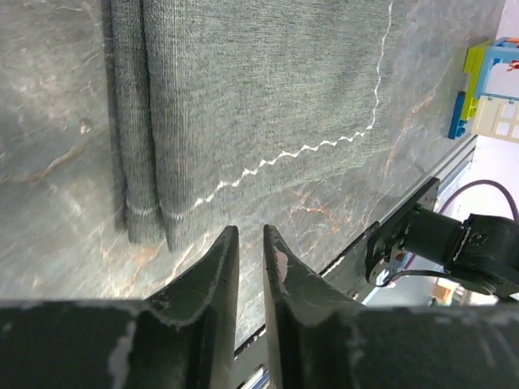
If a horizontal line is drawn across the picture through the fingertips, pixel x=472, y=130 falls above it.
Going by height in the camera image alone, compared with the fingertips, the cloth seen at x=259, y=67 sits higher.
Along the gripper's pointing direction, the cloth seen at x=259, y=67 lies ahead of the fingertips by 4.1 inches.
